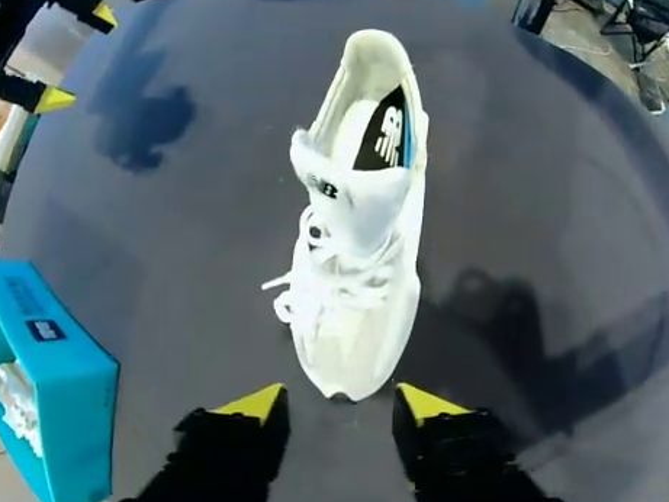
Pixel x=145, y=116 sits 36.0 centimeters from the camera.
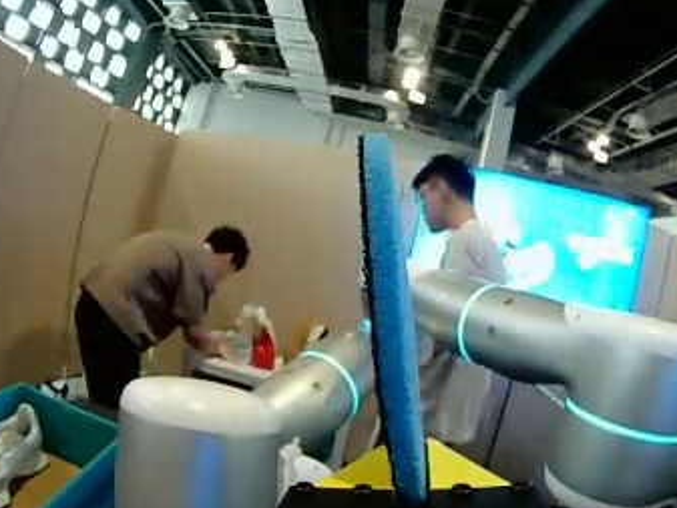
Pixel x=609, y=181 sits 667.0 centimeters from the camera.
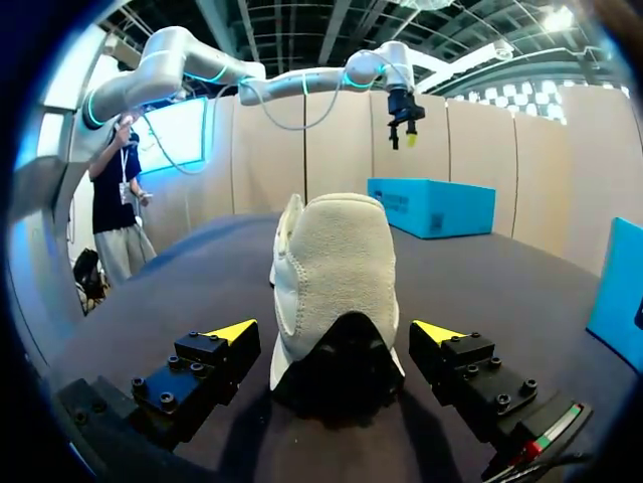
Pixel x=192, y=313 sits 19.3 centimeters from the camera.
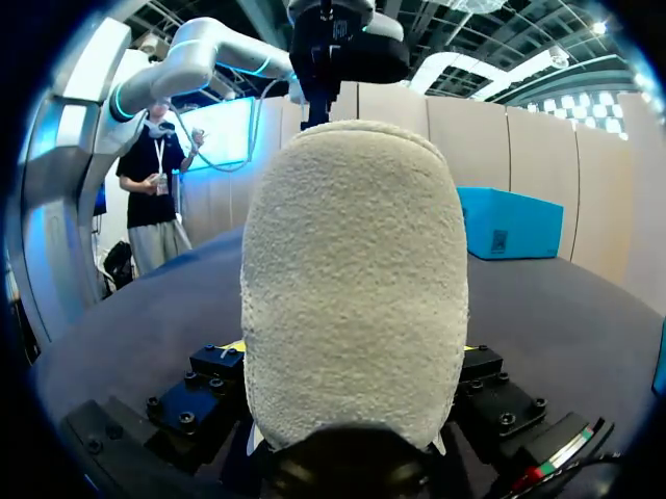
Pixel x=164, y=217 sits 92.4 centimeters from the camera.
